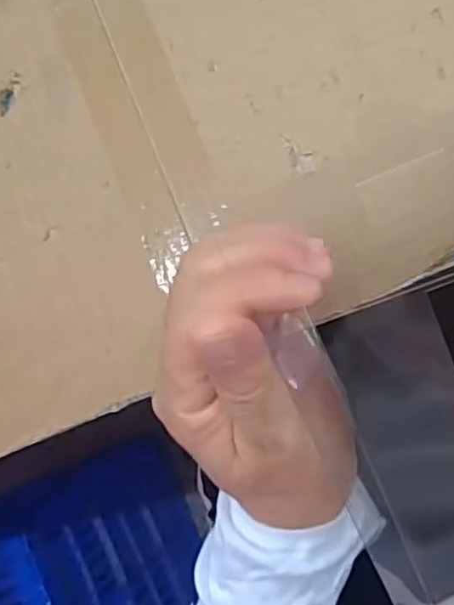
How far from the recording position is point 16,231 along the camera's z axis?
310 millimetres

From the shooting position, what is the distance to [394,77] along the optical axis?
0.26m

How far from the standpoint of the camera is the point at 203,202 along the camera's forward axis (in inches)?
11.06

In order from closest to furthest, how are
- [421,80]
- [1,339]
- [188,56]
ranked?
[421,80] < [188,56] < [1,339]

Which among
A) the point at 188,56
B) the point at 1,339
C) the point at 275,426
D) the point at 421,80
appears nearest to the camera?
the point at 275,426

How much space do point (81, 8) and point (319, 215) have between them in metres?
0.16

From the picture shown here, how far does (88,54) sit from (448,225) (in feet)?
0.62

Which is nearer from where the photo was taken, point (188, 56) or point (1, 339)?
point (188, 56)

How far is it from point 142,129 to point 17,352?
12.2cm

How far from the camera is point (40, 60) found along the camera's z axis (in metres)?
0.31

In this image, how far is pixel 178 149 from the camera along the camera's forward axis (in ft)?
0.94

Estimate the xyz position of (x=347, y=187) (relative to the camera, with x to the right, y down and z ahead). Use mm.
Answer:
(53, -51, 264)

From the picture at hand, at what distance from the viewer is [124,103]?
293mm

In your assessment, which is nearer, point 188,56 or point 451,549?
point 188,56

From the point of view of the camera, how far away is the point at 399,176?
10.04 inches

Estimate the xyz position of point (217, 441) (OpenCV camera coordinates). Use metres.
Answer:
(-0.002, 0.044, 0.204)

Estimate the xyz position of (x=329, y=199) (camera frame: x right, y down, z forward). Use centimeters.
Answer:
(4.6, -4.6, 26.6)

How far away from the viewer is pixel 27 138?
309 millimetres

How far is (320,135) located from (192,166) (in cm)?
6.1

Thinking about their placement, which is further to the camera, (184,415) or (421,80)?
(421,80)

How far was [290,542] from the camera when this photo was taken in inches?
9.24

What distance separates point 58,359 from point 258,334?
0.508 ft

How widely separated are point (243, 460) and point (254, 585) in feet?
0.21
